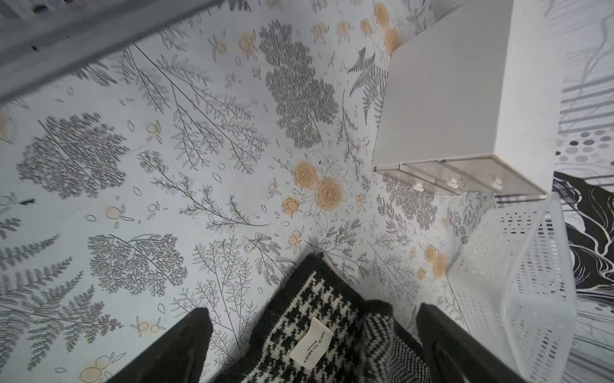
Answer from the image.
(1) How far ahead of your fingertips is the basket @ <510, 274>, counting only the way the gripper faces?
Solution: 167 mm
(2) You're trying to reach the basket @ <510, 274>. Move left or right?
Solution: Right
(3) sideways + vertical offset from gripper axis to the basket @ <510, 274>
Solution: 294 mm right / 155 mm down
